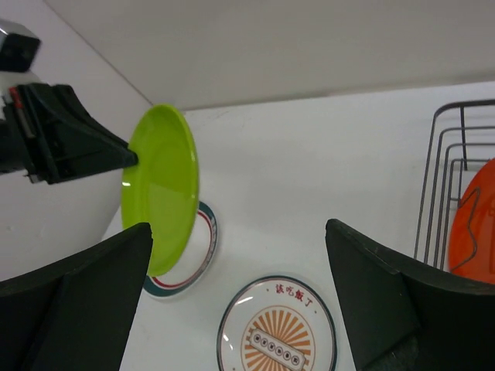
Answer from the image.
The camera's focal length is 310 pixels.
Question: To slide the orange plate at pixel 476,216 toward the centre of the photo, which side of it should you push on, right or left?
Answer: Right

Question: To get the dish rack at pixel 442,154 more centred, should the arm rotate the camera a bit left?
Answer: No

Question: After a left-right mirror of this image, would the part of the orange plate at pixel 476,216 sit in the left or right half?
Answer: Left

